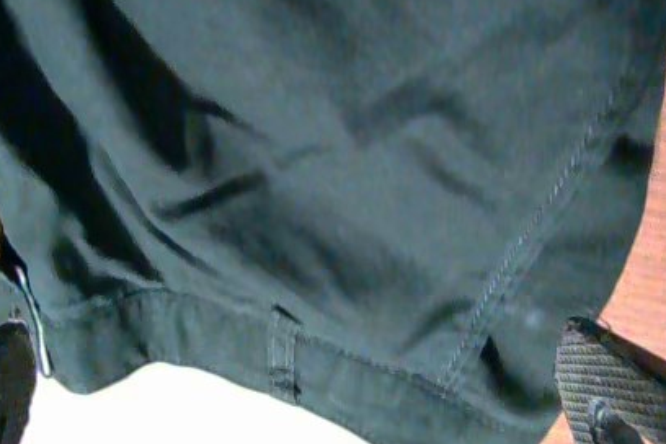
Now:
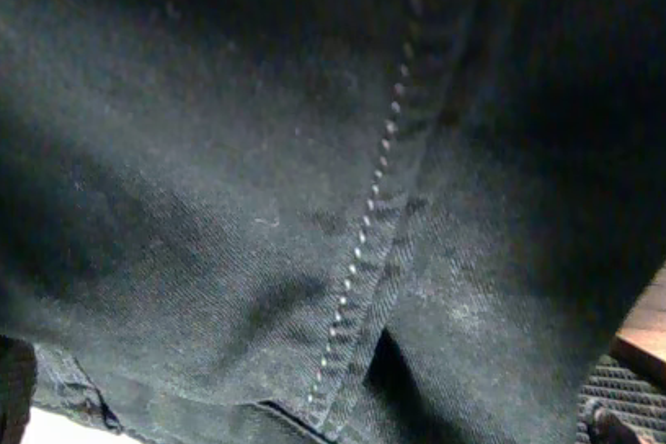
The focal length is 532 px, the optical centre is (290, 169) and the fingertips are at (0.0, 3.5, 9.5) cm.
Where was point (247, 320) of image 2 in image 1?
[429, 320]
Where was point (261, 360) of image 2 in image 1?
[431, 341]
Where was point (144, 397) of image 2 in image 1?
[332, 376]
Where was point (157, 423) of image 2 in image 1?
[332, 394]
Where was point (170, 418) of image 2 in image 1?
[342, 389]
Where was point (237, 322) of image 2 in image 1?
[418, 320]
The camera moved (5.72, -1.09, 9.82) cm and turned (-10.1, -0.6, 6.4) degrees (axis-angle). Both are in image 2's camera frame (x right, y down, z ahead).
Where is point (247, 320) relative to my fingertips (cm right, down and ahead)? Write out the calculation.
Match in image 1: (429, 320)
Lens distortion: small
With the camera's turn undone = (429, 320) rotated by (10.1, 0.6, -6.4) degrees = (441, 207)
Shift in x = 441 - 247 = 194 px
Pixels from centre = 441 - 290 = 151 px
Depth = (focal length * move right - pixels from centre * move ahead) / shift = (532 * 5.72 - 151 * 9.82) / 194 = (3043.04 - 1482.82) / 194 = 1560.22 / 194 = 8.0 cm
Right of the camera = (x - centre x) * depth / focal length = (247 - 290) * 8.0 / 532 = -0.6 cm
Down from the camera = (y - centre y) * depth / focal length = (320 - 169) * 8.0 / 532 = 2.3 cm
From the fingertips = (right, down, depth) - fingertips = (-0.6, 2.3, 8.0) - (0.0, 3.5, 9.5) = (-0.6, -1.2, -1.5) cm
Between the fingers? maybe
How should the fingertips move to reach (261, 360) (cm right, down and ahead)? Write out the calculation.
Match in image 1: (431, 341)
Lens distortion: small
With the camera's turn undone = (431, 341) rotated by (10.1, 0.6, -6.4) degrees = (444, 226)
Shift in x = 444 - 261 = 183 px
Pixels from centre = 444 - 290 = 154 px
Depth = (focal length * move right - pixels from centre * move ahead) / shift = (532 * 5.72 - 154 * 9.82) / 183 = (3043.04 - 1512.28) / 183 = 1530.76 / 183 = 8.4 cm
Right of the camera = (x - centre x) * depth / focal length = (261 - 290) * 8.4 / 532 = -0.5 cm
Down from the camera = (y - centre y) * depth / focal length = (360 - 169) * 8.4 / 532 = 3.0 cm
From the fingertips = (right, down, depth) - fingertips = (-0.5, 3.0, 8.4) - (0.0, 3.5, 9.5) = (-0.5, -0.5, -1.1) cm
Between the fingers? yes
